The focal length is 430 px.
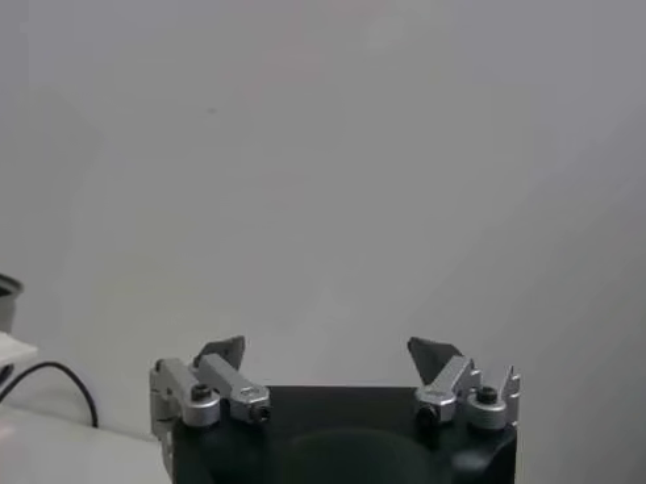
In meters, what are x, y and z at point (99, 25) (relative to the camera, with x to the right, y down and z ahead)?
(-0.331, -0.320, 0.622)

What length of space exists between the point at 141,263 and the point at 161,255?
3.2 cm

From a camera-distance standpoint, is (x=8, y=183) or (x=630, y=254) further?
(x=8, y=183)

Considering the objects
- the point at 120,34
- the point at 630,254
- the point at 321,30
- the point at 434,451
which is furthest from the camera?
the point at 120,34

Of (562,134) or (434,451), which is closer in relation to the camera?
(434,451)

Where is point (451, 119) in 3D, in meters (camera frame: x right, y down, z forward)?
(0.150, -0.144, 0.509)

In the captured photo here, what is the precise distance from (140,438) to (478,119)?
595 millimetres

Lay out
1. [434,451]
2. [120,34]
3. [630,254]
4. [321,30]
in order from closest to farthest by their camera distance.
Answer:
[434,451] < [630,254] < [321,30] < [120,34]

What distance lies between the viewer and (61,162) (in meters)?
0.622

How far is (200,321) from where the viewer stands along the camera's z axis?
0.569 meters

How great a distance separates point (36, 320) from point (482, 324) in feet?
2.013

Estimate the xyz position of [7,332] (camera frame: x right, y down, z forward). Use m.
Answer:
(-0.245, 0.070, 0.322)

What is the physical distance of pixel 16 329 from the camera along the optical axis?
615 mm

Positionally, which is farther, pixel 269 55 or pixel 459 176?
pixel 269 55

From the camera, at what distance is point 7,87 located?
643 mm

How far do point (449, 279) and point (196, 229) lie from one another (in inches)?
13.15

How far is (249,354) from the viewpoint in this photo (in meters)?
0.551

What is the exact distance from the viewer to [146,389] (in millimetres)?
574

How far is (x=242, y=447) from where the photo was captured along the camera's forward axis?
0.416 ft

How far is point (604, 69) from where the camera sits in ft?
1.568

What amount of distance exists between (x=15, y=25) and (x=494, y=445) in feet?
2.742

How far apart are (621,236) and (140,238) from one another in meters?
0.594

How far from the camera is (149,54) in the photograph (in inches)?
23.92
